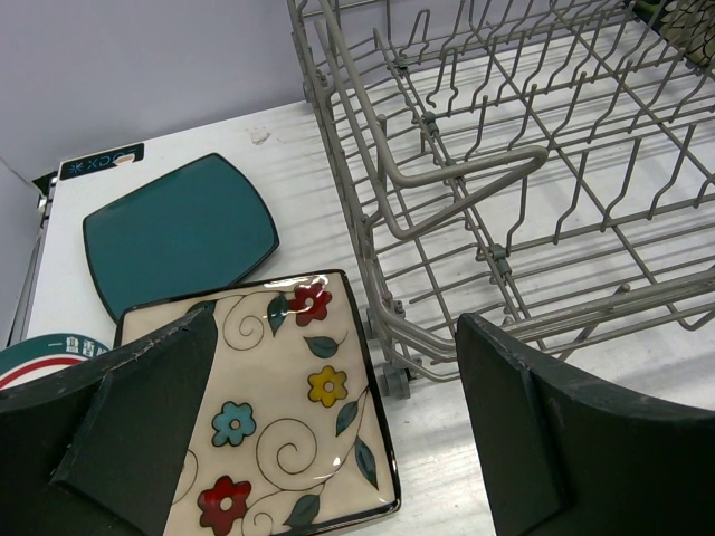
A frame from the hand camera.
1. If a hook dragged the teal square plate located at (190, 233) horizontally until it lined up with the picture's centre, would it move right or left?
Right.
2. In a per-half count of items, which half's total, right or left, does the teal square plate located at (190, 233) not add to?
Right.
